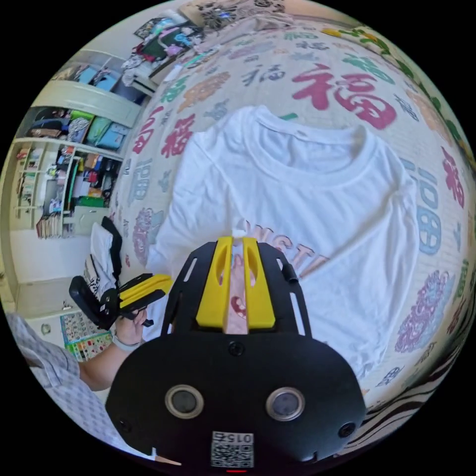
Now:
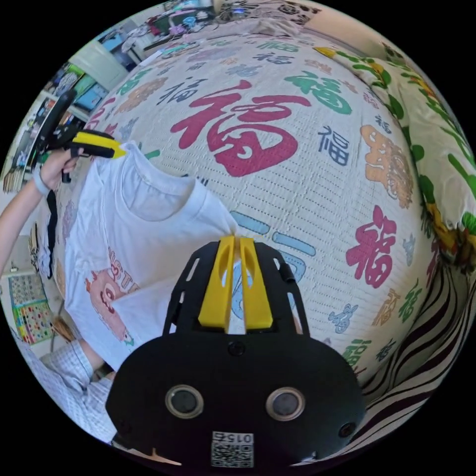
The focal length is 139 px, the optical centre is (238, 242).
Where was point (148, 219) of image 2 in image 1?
[322, 172]
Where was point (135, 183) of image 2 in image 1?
[282, 142]
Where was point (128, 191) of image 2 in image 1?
[275, 151]
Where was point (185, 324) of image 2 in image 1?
on the gripper
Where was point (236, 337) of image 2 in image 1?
on the gripper
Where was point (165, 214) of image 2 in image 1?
[342, 163]
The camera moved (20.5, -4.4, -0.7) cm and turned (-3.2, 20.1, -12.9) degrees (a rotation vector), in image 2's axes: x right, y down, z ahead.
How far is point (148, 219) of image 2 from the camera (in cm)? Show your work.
In image 1: (322, 172)
Lens distortion: too large to triangulate
Estimated depth ≈ 18.0 cm
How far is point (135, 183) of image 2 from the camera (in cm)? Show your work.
In image 1: (282, 142)
Lens distortion: too large to triangulate
Estimated depth ≈ 18.1 cm
